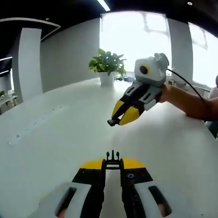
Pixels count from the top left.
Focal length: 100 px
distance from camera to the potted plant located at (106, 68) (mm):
769
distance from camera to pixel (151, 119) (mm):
283
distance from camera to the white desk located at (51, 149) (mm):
170
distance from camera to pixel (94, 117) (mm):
304
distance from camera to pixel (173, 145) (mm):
171
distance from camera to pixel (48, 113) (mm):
349
